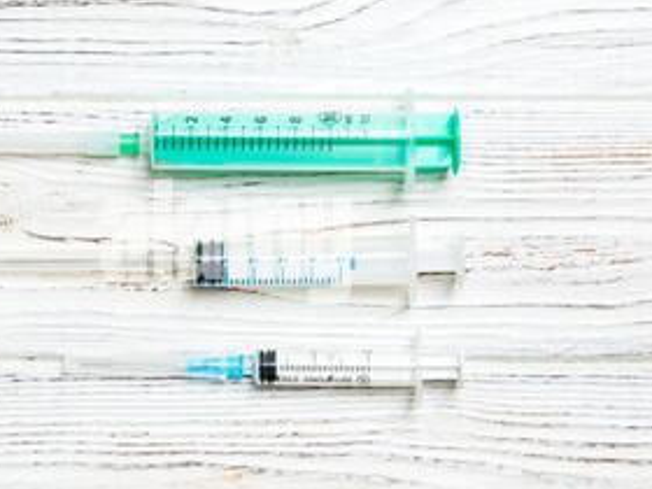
Need depth of the green liquid syringe at <250, 143> from the camera. A rough figure will do. Tell me briefly.
Looks like 65 centimetres.

Estimate the distance between the camera and the syringe with blue needle at <329, 369>. A rough figure will do. Tell me briefly.
Estimated at 64 centimetres.

What's the depth of the transparent syringe tip at <84, 261> in this frame? A rough figure will do. Tell me briefly.
Looks like 65 centimetres.

How far into the scene is the syringe needle at <24, 143>, counting from the camera? A rough figure will do. Tell me briefly.
Approximately 65 centimetres.

Point <119, 217>: less than 42 centimetres from camera?
No.

